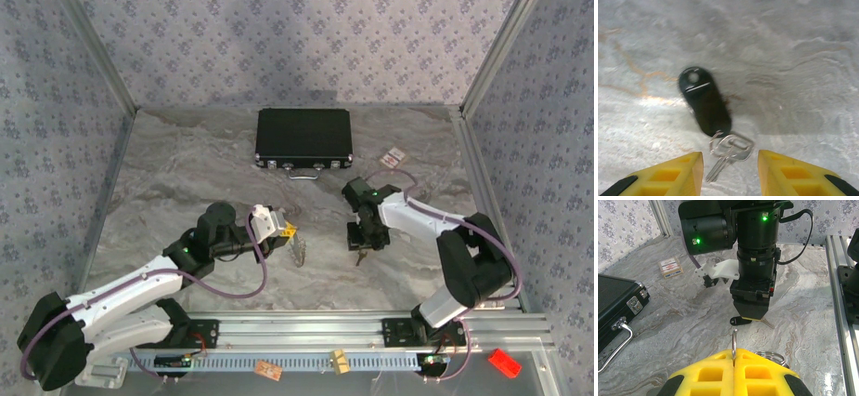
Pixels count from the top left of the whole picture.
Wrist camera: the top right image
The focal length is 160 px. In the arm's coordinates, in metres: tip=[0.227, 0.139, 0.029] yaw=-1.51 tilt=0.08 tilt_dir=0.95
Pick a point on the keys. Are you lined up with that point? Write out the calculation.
Keys: at (705, 102)
Spot straight below the gripper: (732, 139)
Gap right in the picture: about -0.015 m
Gap up in the picture: about 0.029 m
Picture right, in the arm's axes = (cos(yaw), sin(yaw)) = (cos(-1.51), sin(-1.51)) = (0.061, -0.998)
Picture up, in the arm's axes = (-sin(yaw), cos(yaw)) = (0.998, 0.061)
Move = gap right * picture right + gap up * picture up = -0.015 * (0.061, -0.998) + 0.029 * (0.998, 0.061) = (0.028, 0.017) m
New position = tip + move = (0.227, 0.139) + (0.028, 0.017) = (0.255, 0.156) m
Distance to move = sqrt(0.028^2 + 0.017^2) = 0.033 m
Lined up (within 0.02 m)? 0.033 >= 0.02, so no
